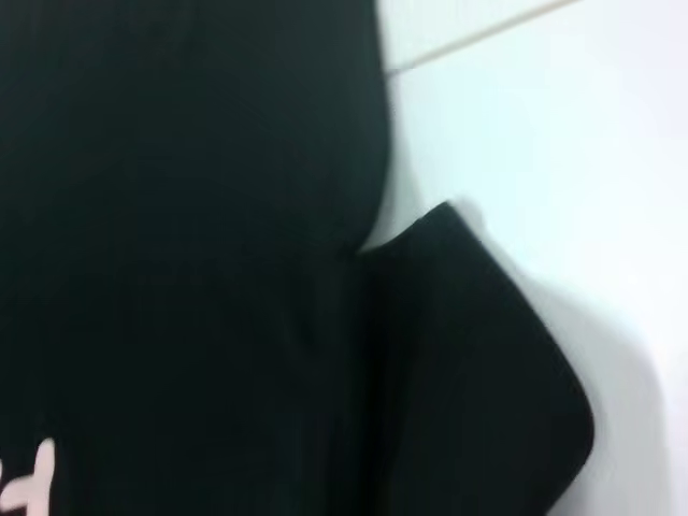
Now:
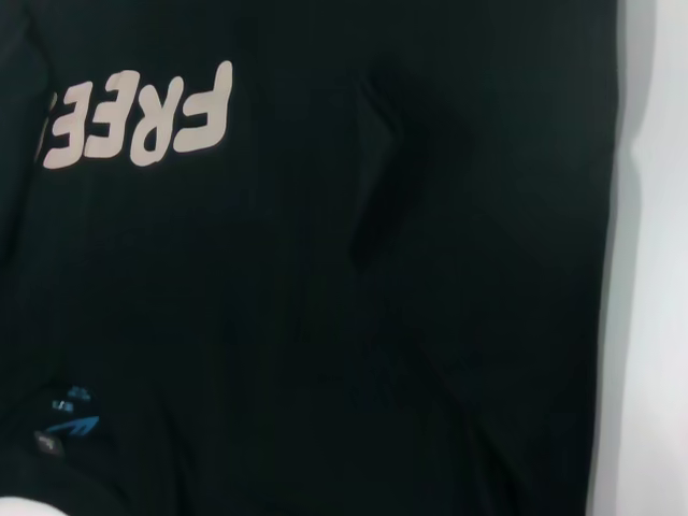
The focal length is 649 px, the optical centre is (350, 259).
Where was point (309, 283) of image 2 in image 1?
out of view
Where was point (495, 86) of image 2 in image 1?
[329, 458]
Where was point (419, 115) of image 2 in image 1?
[258, 494]
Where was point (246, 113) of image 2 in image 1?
[71, 501]
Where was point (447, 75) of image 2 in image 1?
[281, 447]
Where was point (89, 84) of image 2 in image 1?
out of view
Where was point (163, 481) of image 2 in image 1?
out of view
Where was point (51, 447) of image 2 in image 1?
out of view
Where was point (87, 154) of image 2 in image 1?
out of view
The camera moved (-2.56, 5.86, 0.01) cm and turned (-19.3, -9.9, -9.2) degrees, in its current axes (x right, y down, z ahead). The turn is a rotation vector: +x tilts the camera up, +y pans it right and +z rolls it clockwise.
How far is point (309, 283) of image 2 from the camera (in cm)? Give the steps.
Match in image 1: out of view, so can't triangulate
Depth ≈ 28.2 cm
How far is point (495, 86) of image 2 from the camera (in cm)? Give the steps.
Match in image 1: (329, 458)
Lens distortion: small
Corrected for the turn = (329, 458) rotated by (19.3, 9.9, 9.2) degrees = (428, 238)
Parallax in y = 238 − 86 = 152 px
Pixels from centre = 238 − 259 = -21 px
Depth = (focal length × move down − pixels from centre × move ahead) ÷ parallax = (649 × 5.86 − (-21) × 0.01) ÷ 152 = (3803.14 − (-0.21)) ÷ 152 = 3803.35 ÷ 152 = 25.0 cm
